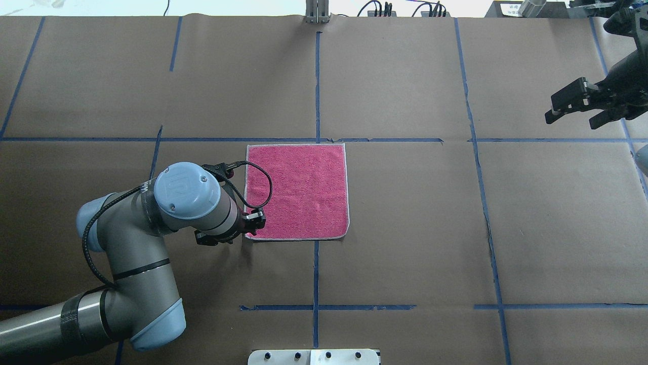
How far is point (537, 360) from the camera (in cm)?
72.6
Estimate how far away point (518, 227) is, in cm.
82.0
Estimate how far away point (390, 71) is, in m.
0.975
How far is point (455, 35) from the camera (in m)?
1.022
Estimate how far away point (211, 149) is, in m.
0.887
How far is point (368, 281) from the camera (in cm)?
77.9
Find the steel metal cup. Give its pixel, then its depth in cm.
(529, 8), 107.7 cm
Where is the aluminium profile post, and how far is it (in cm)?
(317, 11), 99.2 cm
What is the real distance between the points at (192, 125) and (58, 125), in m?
0.340
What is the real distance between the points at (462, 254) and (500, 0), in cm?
84.3
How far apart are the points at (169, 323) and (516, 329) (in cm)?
67.5
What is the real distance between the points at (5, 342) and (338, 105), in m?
0.773
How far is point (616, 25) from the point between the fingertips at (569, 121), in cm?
17.1
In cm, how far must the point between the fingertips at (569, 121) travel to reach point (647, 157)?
21.5
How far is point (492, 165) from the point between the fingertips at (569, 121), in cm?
24.7
